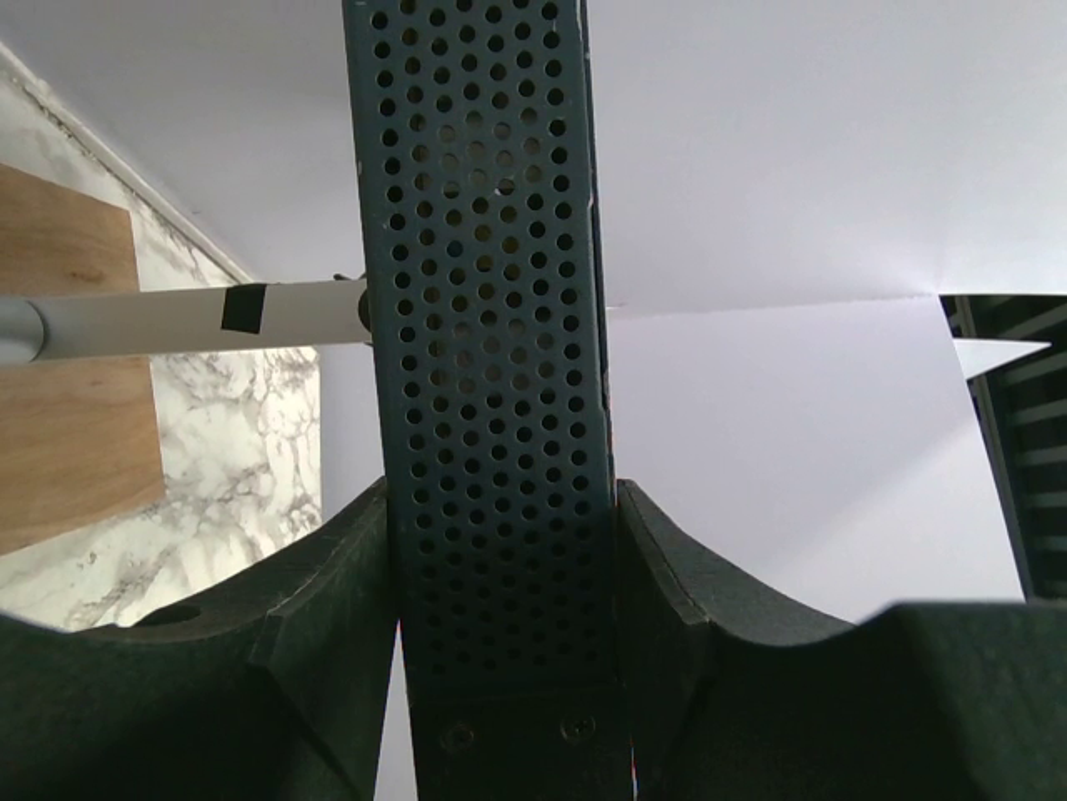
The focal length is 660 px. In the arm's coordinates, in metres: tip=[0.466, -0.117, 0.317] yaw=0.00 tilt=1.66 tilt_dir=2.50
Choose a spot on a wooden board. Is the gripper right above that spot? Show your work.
Wooden board: pixel (79, 434)
Spot straight below the gripper: left of the image
Offset right in the image ≈ -0.050 m, after correcting for the viewing angle (in raw pixels, the point is right of the landing spot)
Offset up in the image ≈ 0.266 m
Image right, in the arm's axes = (cos(yaw), sin(yaw)) = (cos(0.00), sin(0.00)) = (1.000, 0.000)
Image up, in the arm's axes = (-sin(yaw), cos(yaw)) = (0.000, 1.000)
Move = offset right · image right + offset up · image up = -0.050 · (1.000, 0.000) + 0.266 · (0.000, 1.000) = (-0.050, 0.266) m
Target = tip + move = (0.466, -0.117) + (-0.050, 0.266) = (0.416, 0.149) m
Distance to move = √((-0.050)² + 0.266²) = 0.271 m
Lined up (within 0.02 m)? 0.271 ≥ 0.02, so no
